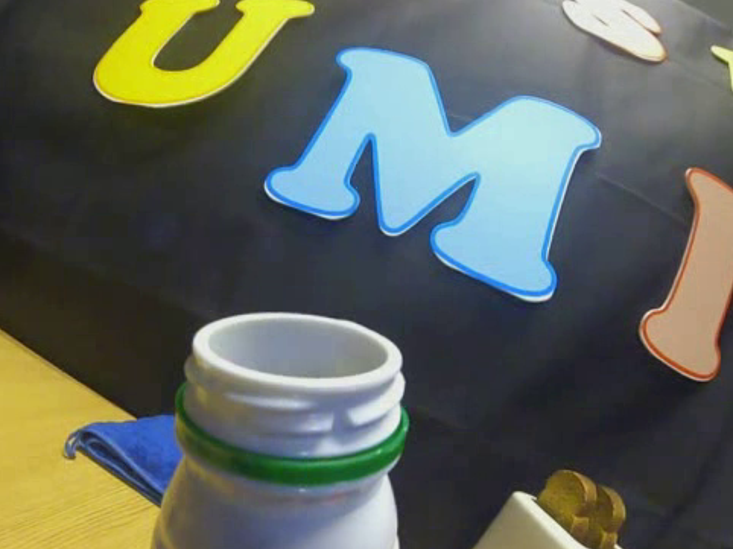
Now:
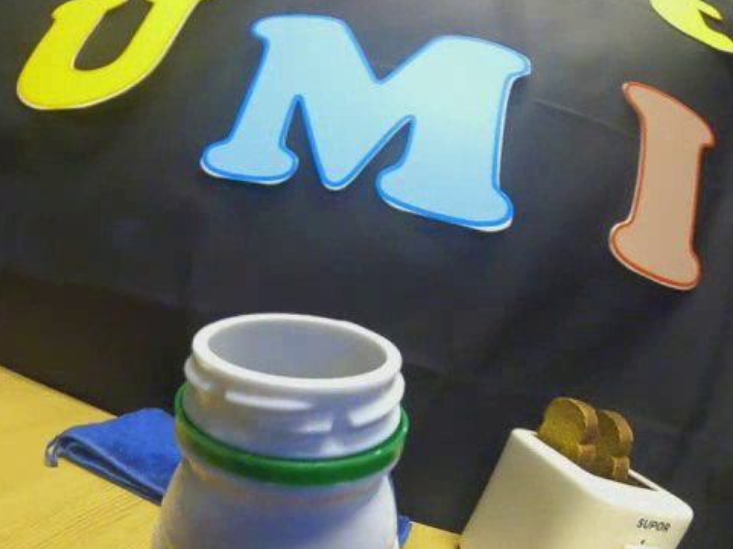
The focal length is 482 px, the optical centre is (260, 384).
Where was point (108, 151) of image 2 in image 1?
[174, 155]
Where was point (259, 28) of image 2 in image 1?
[343, 57]
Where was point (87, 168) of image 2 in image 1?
[151, 169]
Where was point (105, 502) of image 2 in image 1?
[118, 503]
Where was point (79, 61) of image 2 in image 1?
[160, 60]
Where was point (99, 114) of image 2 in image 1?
[171, 117]
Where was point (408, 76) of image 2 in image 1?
[481, 132]
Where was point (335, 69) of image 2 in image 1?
[411, 113]
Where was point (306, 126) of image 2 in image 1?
[373, 167]
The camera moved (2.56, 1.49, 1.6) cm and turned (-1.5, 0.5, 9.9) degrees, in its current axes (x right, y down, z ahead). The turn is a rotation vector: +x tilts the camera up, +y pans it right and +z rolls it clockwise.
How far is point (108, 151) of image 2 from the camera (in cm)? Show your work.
Match in image 1: (174, 155)
Lens distortion: too large to triangulate
Depth ≈ 57.9 cm
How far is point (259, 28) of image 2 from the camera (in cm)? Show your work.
Match in image 1: (343, 57)
Lens distortion: too large to triangulate
Depth ≈ 48.7 cm
